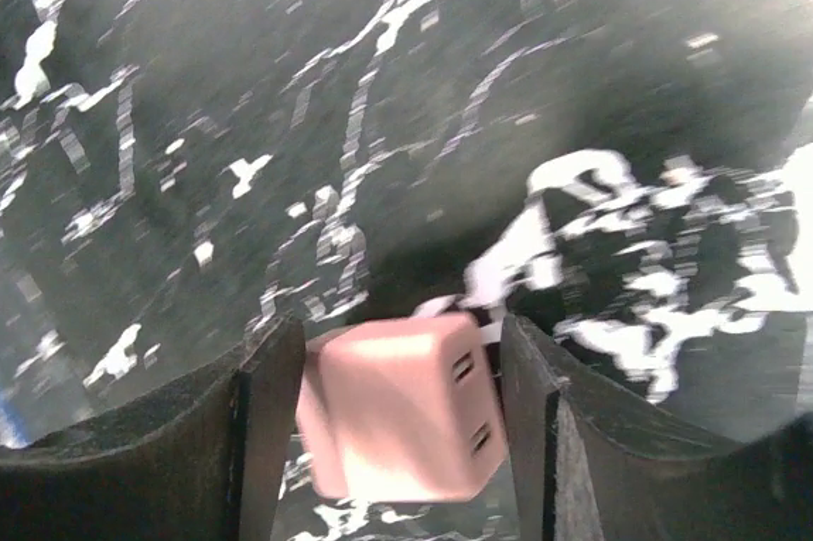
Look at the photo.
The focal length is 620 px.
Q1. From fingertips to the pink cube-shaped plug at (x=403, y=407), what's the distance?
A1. 1.9 centimetres

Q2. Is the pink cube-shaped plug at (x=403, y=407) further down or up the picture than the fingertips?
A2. down

